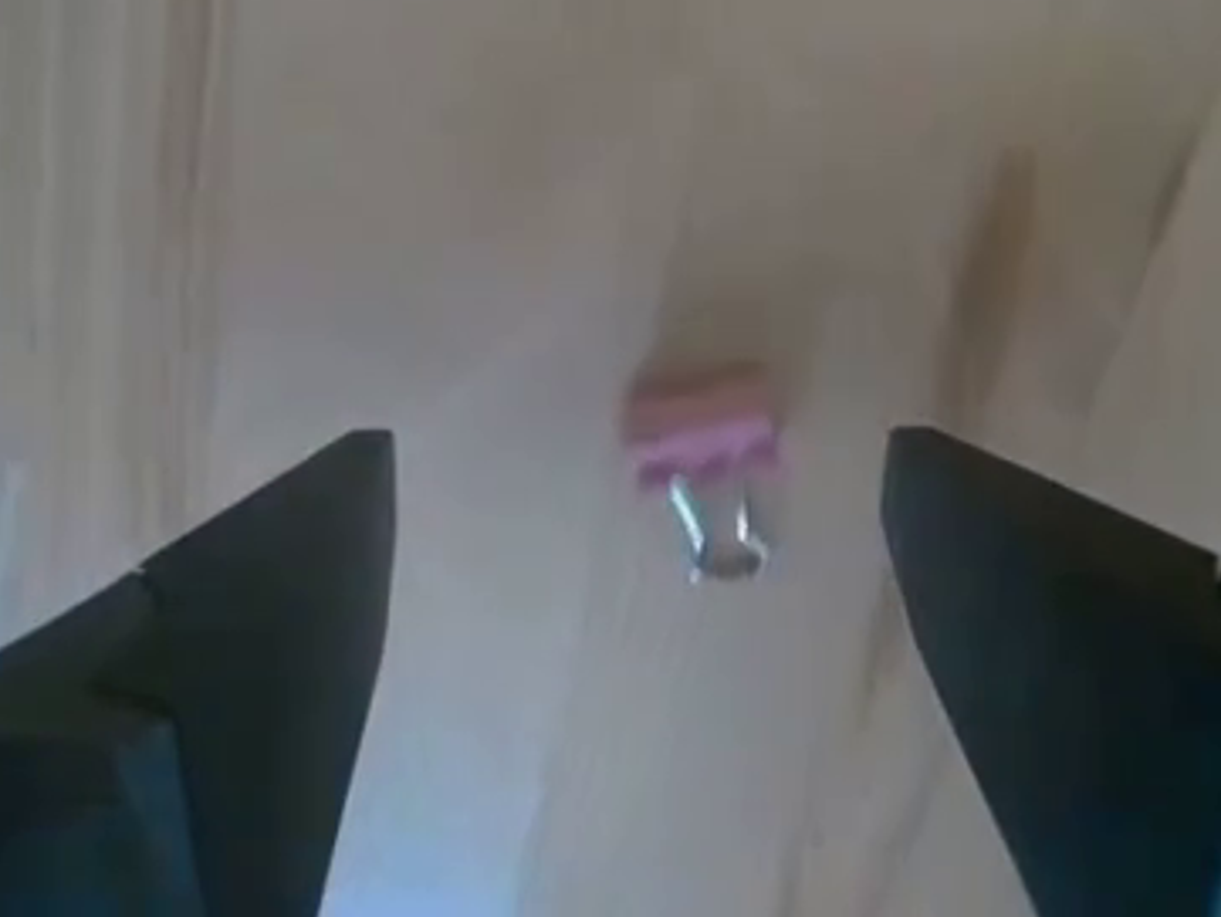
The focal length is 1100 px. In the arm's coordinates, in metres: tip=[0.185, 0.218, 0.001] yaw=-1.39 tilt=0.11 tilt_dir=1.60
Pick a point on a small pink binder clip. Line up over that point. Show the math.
Small pink binder clip: pixel (695, 438)
Going straight down, the gripper lands at: (660, 465)
Offset right in the picture ≈ 0.004 m
Offset up in the picture ≈ 0.003 m
Picture right, in the arm's axes = (cos(yaw), sin(yaw)) = (cos(-1.39), sin(-1.39)) = (0.180, -0.984)
Picture up, in the arm's axes = (-sin(yaw), cos(yaw)) = (0.984, 0.180)
Move = offset right × picture right + offset up × picture up = 0.004 × (0.180, -0.984) + 0.003 × (0.984, 0.180) = (0.004, -0.003) m
Target = tip + move = (0.185, 0.218) + (0.004, -0.003) = (0.189, 0.215) m
Distance to move = √(0.004² + (-0.003)²) = 0.005 m
Already lined up (within 0.02 m)? 0.005 < 0.02, so yes
